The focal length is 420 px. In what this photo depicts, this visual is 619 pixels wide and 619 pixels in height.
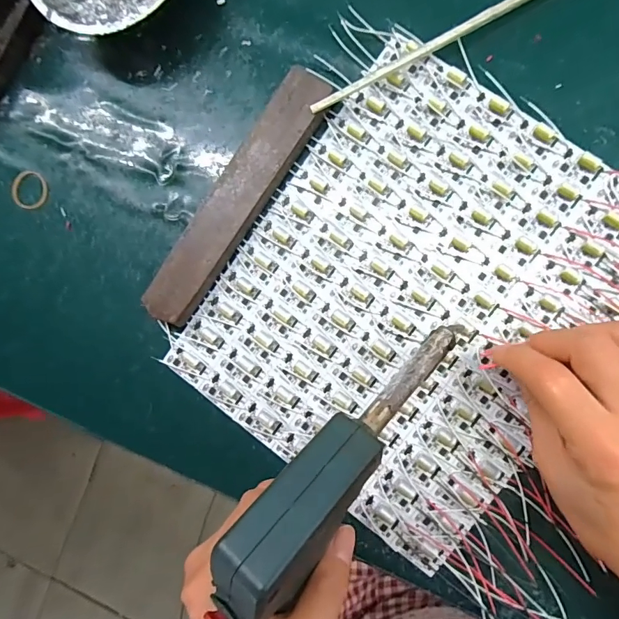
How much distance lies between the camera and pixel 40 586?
3.633 ft

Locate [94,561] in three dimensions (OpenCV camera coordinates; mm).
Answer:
(-583, 684, 1119)

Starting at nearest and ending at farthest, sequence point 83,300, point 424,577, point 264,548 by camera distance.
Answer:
point 264,548 < point 424,577 < point 83,300

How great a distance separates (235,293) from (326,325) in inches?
2.83

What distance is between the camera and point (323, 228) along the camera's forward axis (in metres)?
0.300

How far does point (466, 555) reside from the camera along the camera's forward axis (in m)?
0.269

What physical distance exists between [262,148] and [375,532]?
0.279 metres

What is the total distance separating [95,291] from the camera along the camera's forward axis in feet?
1.065

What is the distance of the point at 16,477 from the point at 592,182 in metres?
1.418

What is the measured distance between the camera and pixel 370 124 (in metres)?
0.298

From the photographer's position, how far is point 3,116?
0.339 metres

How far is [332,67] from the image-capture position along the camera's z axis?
0.304 m

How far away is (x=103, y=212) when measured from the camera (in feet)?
1.068

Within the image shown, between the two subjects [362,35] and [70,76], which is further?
[70,76]

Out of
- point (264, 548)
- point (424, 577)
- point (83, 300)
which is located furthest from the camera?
point (83, 300)

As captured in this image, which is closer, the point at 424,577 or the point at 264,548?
the point at 264,548

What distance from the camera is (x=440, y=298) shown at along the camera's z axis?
28.7 centimetres

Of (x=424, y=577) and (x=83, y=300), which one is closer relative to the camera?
(x=424, y=577)

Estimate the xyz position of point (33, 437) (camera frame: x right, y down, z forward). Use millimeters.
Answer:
(-762, 354, 1149)

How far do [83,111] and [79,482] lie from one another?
1074 mm

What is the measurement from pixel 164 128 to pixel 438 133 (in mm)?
204

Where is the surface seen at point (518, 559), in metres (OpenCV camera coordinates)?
(0.136, 0.162, 0.264)

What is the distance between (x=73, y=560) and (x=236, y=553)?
1257mm
